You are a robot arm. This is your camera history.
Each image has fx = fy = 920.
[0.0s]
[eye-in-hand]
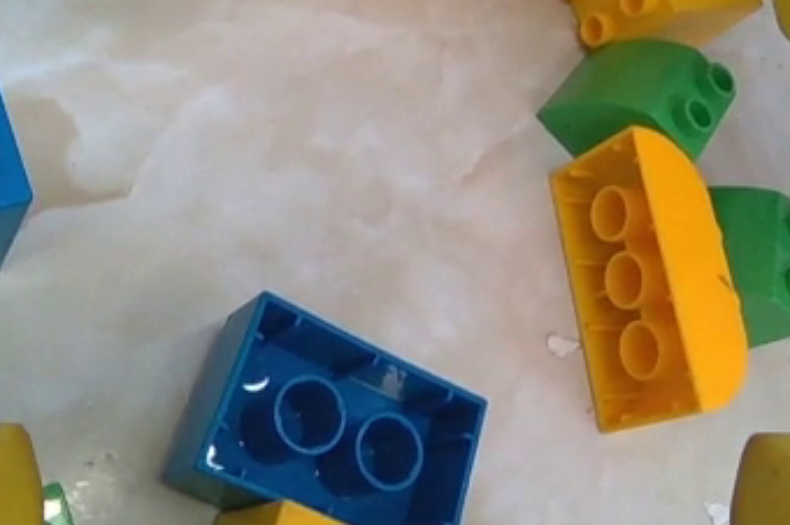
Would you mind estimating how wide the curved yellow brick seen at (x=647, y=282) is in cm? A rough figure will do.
4
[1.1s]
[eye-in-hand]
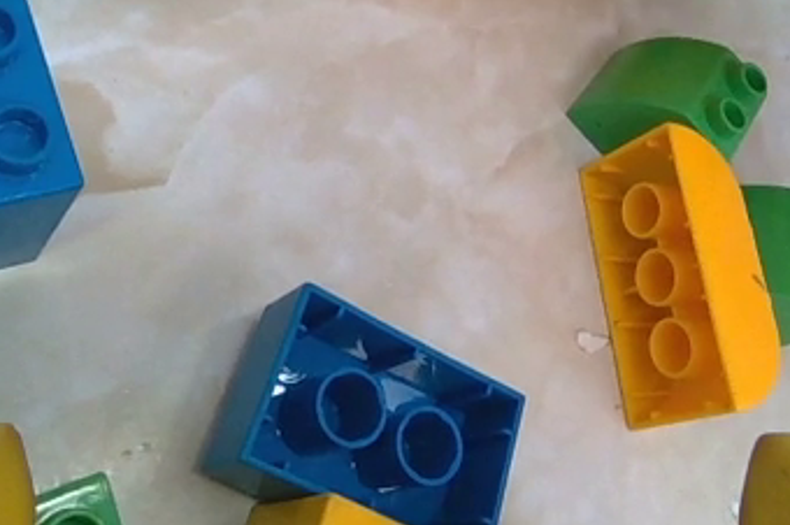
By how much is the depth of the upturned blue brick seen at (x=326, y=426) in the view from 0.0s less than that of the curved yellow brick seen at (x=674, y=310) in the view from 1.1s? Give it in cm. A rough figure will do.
5
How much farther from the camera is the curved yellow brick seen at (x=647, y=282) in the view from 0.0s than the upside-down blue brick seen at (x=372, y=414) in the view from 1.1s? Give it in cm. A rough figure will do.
5
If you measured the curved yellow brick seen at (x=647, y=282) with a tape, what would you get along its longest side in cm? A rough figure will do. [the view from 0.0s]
6
